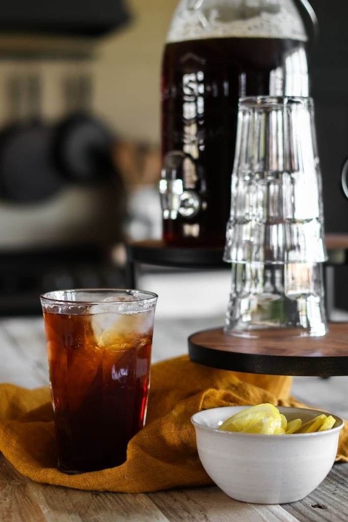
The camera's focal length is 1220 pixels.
How long is the glass of iced tea at x=99, y=372 physically?
(A) 101 millimeters
(B) 147 millimeters
Answer: B
Can you tell whether the glass of iced tea at x=99, y=372 is broader than 170 millimeters?
(A) Yes
(B) No
Answer: B
The white ceramic bowl at x=265, y=457: how wide?
(A) 48 millimeters
(B) 468 millimeters
(C) 219 millimeters
(D) 103 millimeters
Answer: D
If I'm looking through this camera, how far away is the white ceramic bowl at x=265, y=457?
(A) 912 millimeters
(B) 531 millimeters
Answer: A
